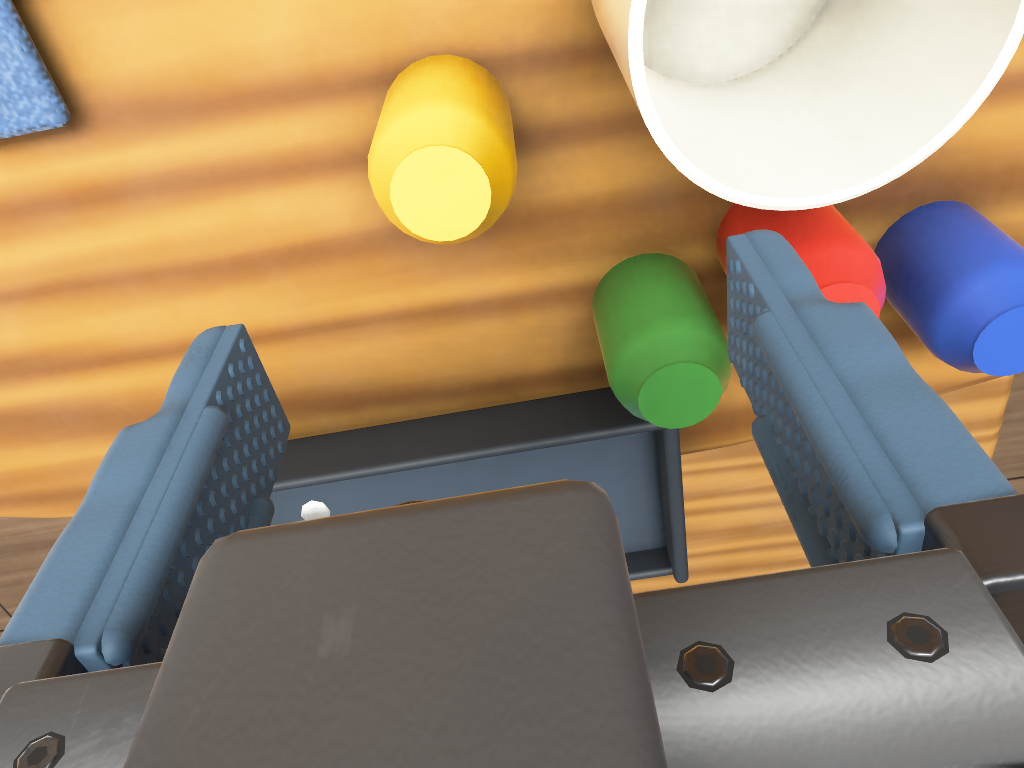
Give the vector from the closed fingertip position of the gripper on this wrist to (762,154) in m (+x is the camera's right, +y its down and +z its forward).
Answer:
(0.070, -0.051, 0.046)

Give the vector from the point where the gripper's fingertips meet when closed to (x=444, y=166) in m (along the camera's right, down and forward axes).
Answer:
(-0.014, -0.049, 0.051)

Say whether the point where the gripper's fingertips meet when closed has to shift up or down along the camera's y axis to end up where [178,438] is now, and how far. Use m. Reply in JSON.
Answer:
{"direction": "down", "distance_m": 0.018}

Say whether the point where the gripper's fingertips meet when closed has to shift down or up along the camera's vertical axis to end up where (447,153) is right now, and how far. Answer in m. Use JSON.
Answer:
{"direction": "up", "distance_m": 0.052}

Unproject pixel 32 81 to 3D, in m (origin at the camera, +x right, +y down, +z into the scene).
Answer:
(-0.149, -0.094, 0.239)

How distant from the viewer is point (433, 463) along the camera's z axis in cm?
31.6

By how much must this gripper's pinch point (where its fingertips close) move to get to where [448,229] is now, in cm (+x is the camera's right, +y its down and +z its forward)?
(-1.4, -3.5, 6.2)

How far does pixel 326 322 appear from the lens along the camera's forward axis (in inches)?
12.16

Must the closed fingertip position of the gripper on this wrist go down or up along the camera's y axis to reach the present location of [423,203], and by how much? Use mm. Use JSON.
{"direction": "up", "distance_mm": 41}

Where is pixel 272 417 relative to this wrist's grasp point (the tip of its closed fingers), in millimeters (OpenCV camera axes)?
(-46, 16, 2)

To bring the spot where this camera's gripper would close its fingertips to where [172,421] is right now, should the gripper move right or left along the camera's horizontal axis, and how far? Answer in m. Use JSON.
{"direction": "left", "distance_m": 0.052}

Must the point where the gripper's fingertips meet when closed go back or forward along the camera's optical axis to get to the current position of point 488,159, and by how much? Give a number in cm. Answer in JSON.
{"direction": "forward", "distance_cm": 5.5}

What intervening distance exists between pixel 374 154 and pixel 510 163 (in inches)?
1.52

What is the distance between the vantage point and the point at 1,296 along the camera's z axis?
0.30 metres

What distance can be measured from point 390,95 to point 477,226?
5.6 centimetres

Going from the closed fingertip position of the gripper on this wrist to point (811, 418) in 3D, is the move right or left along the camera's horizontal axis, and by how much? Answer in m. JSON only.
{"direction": "right", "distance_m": 0.045}

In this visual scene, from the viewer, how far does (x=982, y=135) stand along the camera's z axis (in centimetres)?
27.3

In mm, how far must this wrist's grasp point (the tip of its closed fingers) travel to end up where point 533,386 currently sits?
175

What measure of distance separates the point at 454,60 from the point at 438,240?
0.07m

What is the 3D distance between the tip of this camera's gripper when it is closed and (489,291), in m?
0.15
